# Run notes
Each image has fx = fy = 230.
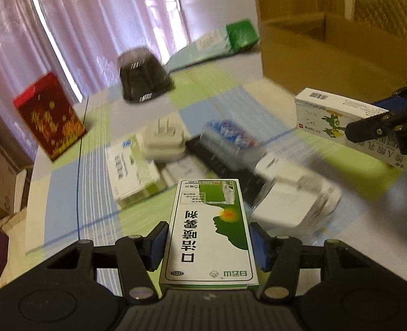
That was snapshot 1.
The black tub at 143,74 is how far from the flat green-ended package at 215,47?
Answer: 22.2 cm
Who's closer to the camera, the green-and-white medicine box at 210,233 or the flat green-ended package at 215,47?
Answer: the green-and-white medicine box
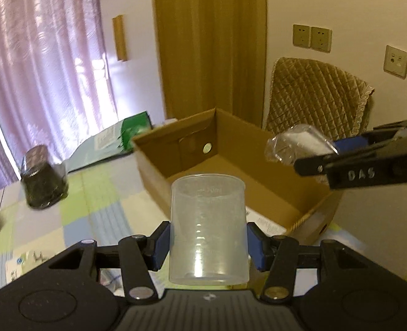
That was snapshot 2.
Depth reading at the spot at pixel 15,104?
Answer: 102.9 cm
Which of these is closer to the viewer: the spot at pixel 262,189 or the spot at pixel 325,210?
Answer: the spot at pixel 325,210
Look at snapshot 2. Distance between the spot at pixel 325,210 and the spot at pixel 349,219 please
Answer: 74.8 cm
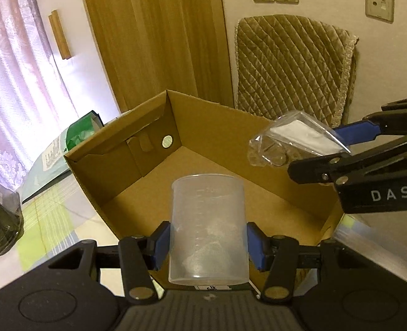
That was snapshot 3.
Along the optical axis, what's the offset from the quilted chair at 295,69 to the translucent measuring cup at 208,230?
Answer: -49.1 cm
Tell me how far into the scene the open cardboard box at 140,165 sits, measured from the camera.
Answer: 41.0 cm
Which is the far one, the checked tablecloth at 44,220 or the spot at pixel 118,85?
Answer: the spot at pixel 118,85
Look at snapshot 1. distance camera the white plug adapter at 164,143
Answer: 31.8 cm
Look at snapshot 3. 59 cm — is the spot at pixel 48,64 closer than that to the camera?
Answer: no
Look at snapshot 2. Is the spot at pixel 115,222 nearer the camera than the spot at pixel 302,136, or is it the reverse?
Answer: the spot at pixel 302,136
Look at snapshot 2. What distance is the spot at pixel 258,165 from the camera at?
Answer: 47.6 cm
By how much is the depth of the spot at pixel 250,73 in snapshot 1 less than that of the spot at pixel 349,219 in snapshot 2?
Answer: 34.8 cm
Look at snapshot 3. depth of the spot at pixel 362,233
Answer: 26.0 cm
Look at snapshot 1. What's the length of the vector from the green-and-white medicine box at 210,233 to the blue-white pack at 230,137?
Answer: 17.8 cm
